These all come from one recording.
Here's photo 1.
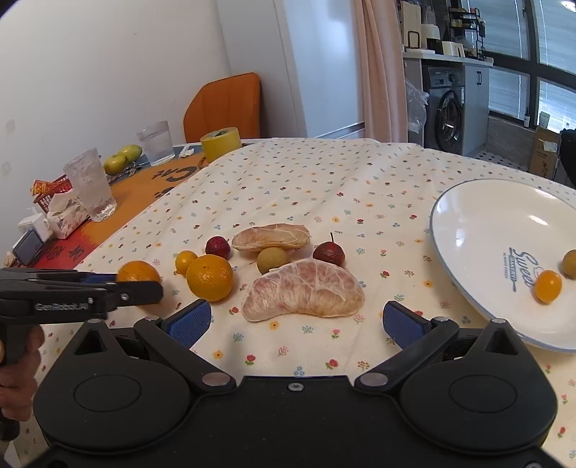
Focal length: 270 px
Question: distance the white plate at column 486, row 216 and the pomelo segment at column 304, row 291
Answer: 19.4cm.

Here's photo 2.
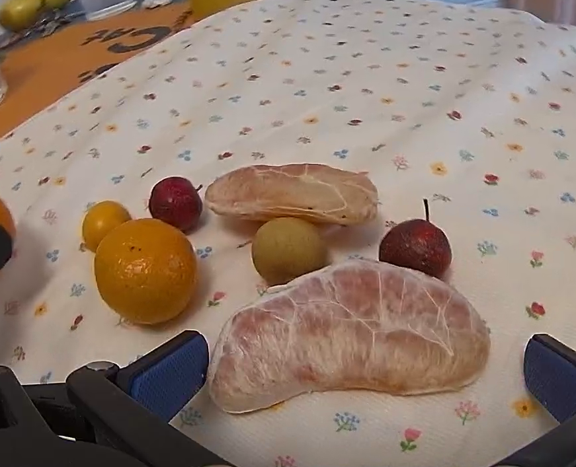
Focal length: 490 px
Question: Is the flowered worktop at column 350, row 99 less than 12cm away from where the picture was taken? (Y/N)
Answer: N.

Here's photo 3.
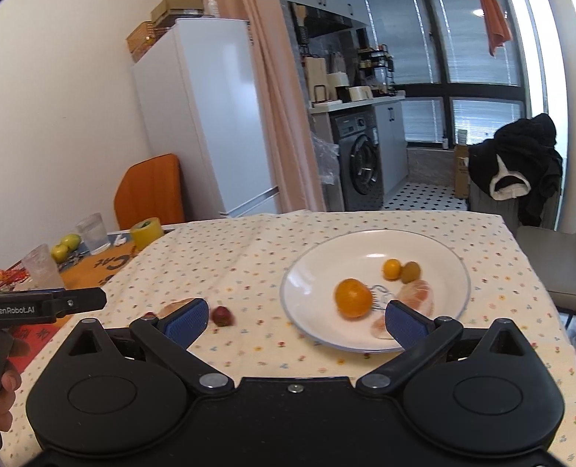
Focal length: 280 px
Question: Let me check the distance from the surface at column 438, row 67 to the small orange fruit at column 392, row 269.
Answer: 263.3cm.

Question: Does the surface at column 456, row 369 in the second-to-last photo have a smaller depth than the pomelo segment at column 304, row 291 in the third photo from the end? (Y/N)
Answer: Y.

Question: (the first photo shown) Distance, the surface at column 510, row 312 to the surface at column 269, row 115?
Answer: 110.0cm.

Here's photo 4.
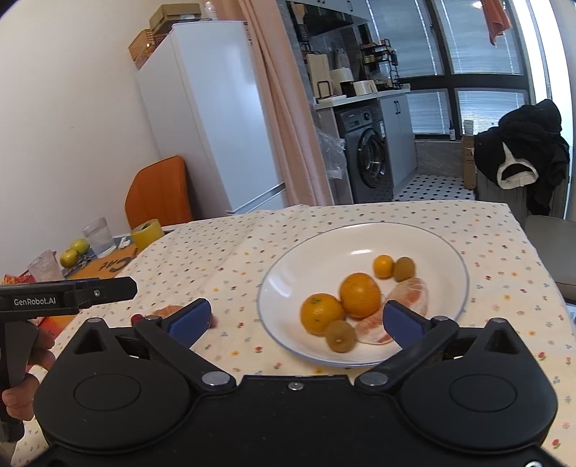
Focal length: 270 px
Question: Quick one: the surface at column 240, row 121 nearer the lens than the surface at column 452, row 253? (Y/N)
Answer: N.

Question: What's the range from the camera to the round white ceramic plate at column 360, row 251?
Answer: 32.1cm.

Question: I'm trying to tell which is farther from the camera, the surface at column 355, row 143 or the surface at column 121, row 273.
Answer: The surface at column 355, row 143.

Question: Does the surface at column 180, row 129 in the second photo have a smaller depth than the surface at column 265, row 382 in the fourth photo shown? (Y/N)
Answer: N.

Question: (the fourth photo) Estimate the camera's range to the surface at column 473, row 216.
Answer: 35.1cm.

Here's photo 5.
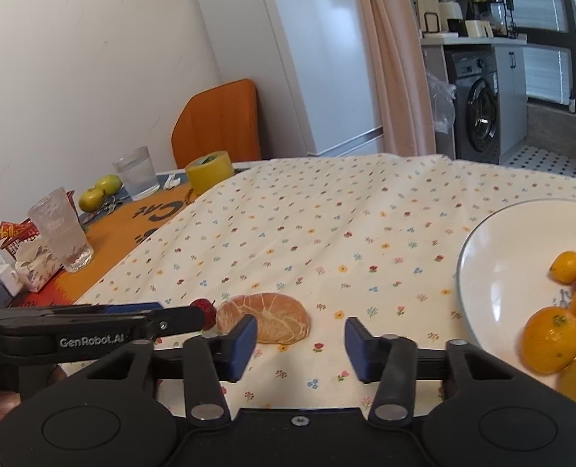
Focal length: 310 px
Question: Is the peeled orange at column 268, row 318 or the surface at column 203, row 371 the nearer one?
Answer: The surface at column 203, row 371.

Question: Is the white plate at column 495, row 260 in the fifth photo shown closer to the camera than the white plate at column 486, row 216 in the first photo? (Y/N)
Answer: Y.

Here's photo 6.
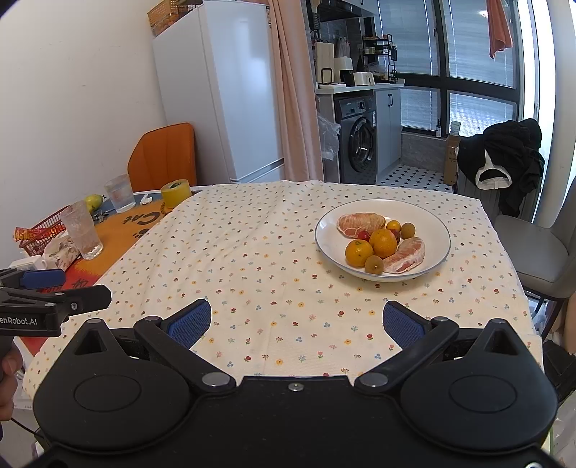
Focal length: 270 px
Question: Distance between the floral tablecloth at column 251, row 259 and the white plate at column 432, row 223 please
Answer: 30.0cm.

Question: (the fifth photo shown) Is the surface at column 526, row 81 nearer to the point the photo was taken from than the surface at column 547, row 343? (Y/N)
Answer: N.

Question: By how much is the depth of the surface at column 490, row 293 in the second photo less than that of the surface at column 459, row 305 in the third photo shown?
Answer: 5.2cm.

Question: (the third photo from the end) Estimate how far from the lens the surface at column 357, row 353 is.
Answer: 20.3cm.

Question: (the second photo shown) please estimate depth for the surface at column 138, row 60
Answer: 37.2cm.

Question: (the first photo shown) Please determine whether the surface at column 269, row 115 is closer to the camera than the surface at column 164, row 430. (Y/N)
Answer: N.

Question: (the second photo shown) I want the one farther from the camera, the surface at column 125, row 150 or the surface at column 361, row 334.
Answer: The surface at column 125, row 150.

